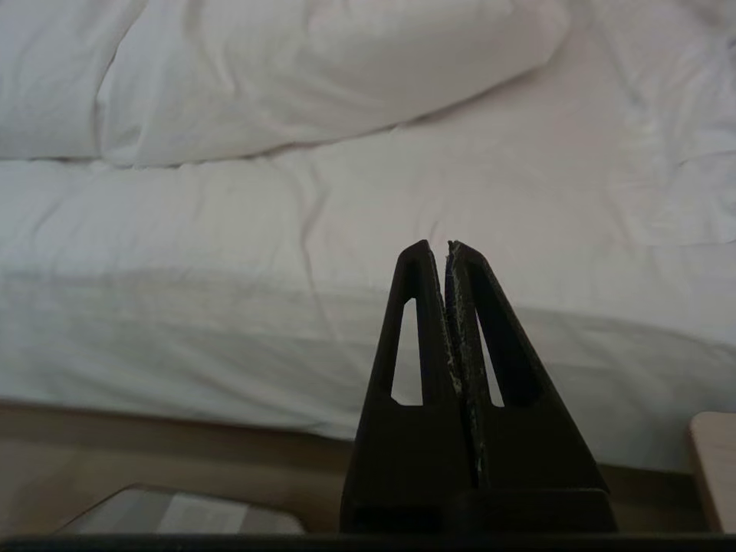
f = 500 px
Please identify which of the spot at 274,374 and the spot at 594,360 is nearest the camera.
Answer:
the spot at 594,360
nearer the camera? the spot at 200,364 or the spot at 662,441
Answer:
the spot at 662,441
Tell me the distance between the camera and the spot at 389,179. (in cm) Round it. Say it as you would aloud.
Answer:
fifty-five centimetres
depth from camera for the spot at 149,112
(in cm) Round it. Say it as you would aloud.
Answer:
fifty-eight centimetres
